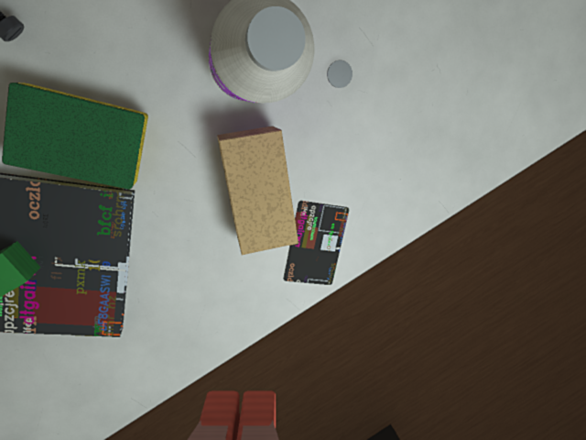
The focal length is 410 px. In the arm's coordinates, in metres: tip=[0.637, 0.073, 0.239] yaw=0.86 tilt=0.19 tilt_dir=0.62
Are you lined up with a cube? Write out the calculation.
Cube: pixel (16, 268)
Spot straight below the gripper: (213, 183)
Gap right in the image ~ -0.155 m
Gap up in the image ~ -0.053 m
Image right, in the arm's axes = (cos(yaw), sin(yaw)) = (cos(0.86), sin(0.86)) = (0.652, 0.758)
Image up, in the arm's axes = (-sin(yaw), cos(yaw)) = (-0.758, 0.652)
Move = gap right * image right + gap up * image up = -0.155 * (0.652, 0.758) + (-0.053) * (-0.758, 0.652) = (-0.061, -0.152) m
Target = tip + move = (0.637, 0.073) + (-0.061, -0.152) = (0.576, -0.079) m
Distance to move = sqrt((-0.061)**2 + (-0.152)**2) = 0.164 m
Lined up (within 0.02 m)? 0.164 >= 0.02, so no
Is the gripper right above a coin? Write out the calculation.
Coin: pixel (340, 73)
Spot straight below the gripper: (213, 183)
Gap right in the image ~ 0.117 m
Gap up in the image ~ 0.098 m
Image right, in the arm's axes = (cos(yaw), sin(yaw)) = (cos(0.86), sin(0.86)) = (0.652, 0.758)
Image up, in the arm's axes = (-sin(yaw), cos(yaw)) = (-0.758, 0.652)
Move = gap right * image right + gap up * image up = 0.117 * (0.652, 0.758) + 0.098 * (-0.758, 0.652) = (0.002, 0.153) m
Target = tip + move = (0.637, 0.073) + (0.002, 0.153) = (0.639, 0.226) m
Distance to move = sqrt(0.002**2 + 0.153**2) = 0.153 m
Lined up (within 0.02 m)? 0.153 >= 0.02, so no
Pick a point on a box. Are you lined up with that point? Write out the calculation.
Box: pixel (258, 189)
Spot straight below the gripper: (213, 183)
Gap right in the image ~ 0.036 m
Gap up in the image ~ 0.004 m
Image right, in the arm's axes = (cos(yaw), sin(yaw)) = (cos(0.86), sin(0.86)) = (0.652, 0.758)
Image up, in the arm's axes = (-sin(yaw), cos(yaw)) = (-0.758, 0.652)
Move = gap right * image right + gap up * image up = 0.036 * (0.652, 0.758) + 0.004 * (-0.758, 0.652) = (0.020, 0.030) m
Target = tip + move = (0.637, 0.073) + (0.020, 0.030) = (0.657, 0.103) m
Distance to move = sqrt(0.020**2 + 0.030**2) = 0.036 m
Lined up (within 0.02 m)? 0.036 >= 0.02, so no
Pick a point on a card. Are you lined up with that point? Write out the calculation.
Card: pixel (316, 243)
Spot straight below the gripper: (213, 183)
Gap right in the image ~ 0.100 m
Gap up in the image ~ -0.064 m
Image right, in the arm's axes = (cos(yaw), sin(yaw)) = (cos(0.86), sin(0.86)) = (0.652, 0.758)
Image up, in the arm's axes = (-sin(yaw), cos(yaw)) = (-0.758, 0.652)
Move = gap right * image right + gap up * image up = 0.100 * (0.652, 0.758) + (-0.064) * (-0.758, 0.652) = (0.114, 0.034) m
Target = tip + move = (0.637, 0.073) + (0.114, 0.034) = (0.751, 0.107) m
Distance to move = sqrt(0.114**2 + 0.034**2) = 0.119 m
Lined up (within 0.02 m)? 0.119 >= 0.02, so no
